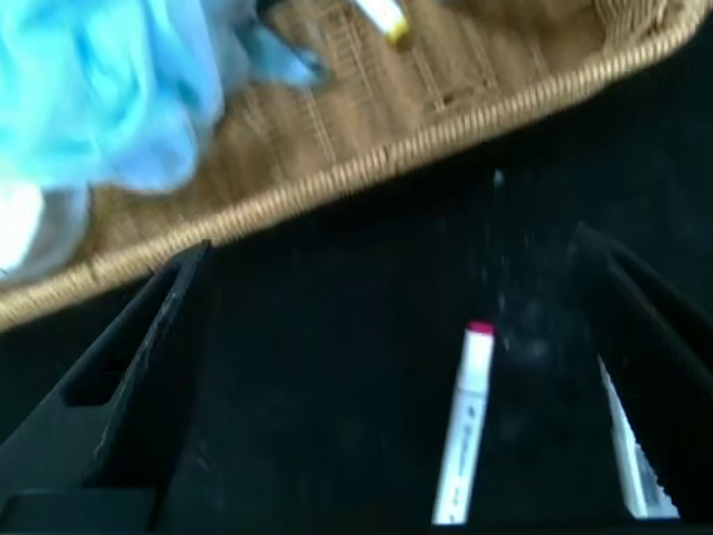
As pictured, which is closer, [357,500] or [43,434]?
[43,434]

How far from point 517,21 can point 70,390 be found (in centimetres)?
25.4

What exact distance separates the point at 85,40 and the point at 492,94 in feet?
0.603

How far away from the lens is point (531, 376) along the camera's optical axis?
0.870 feet

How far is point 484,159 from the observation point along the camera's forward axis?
0.256 m

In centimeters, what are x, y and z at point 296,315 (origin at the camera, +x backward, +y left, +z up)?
(-26.7, 3.3, -2.7)

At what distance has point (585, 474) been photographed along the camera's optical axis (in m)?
0.268

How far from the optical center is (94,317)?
271 mm

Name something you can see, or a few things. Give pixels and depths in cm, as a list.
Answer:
- case (626, 454): 26.3 cm
- marker (464, 424): 25.5 cm

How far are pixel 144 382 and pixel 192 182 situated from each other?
0.635 ft

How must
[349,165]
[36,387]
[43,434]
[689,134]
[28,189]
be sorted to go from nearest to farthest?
[43,434]
[349,165]
[28,189]
[689,134]
[36,387]

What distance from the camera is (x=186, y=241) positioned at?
0.197 meters

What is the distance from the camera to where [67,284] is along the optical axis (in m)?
0.200

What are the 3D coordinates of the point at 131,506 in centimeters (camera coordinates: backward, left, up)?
(-6.0, 2.9, -3.0)

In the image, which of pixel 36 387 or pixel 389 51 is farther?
pixel 36 387

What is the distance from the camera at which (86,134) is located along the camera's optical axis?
18.0cm

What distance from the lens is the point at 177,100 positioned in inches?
7.16

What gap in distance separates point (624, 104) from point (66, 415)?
279 millimetres
